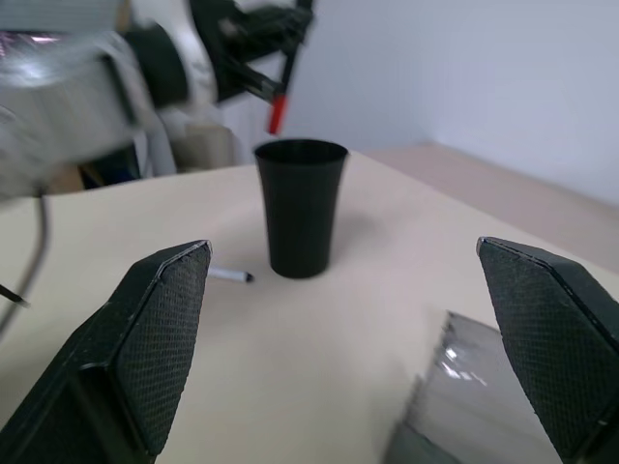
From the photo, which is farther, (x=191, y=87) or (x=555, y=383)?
(x=191, y=87)

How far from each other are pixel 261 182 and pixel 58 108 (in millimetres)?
166

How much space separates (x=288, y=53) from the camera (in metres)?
0.23

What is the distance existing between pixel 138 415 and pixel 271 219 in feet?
0.91

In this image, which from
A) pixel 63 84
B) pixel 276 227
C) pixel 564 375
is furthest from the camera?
pixel 276 227

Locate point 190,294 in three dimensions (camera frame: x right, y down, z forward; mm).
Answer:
(-26, 14, 86)

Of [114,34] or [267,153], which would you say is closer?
[114,34]

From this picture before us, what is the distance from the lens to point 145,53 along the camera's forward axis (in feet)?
0.65

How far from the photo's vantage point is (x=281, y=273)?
36.1 cm

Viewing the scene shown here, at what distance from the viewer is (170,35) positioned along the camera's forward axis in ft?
0.66

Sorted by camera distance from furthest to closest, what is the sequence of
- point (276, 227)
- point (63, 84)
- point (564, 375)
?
point (276, 227)
point (63, 84)
point (564, 375)

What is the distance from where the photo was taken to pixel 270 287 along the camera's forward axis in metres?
0.35

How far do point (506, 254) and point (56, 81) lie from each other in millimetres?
194

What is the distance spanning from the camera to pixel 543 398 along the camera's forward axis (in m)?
0.07

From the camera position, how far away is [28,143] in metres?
0.18

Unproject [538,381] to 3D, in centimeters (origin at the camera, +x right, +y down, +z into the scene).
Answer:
(4.6, 3.0, 7.4)

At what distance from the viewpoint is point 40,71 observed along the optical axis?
17.1 cm

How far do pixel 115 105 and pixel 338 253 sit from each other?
260mm

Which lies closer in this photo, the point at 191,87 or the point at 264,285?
the point at 191,87

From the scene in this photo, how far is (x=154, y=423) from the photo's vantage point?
6.7cm

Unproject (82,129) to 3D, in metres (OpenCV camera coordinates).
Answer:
(-0.109, -0.050, 0.186)

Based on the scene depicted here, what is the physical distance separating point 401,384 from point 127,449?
0.22 m

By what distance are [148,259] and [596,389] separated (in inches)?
3.28
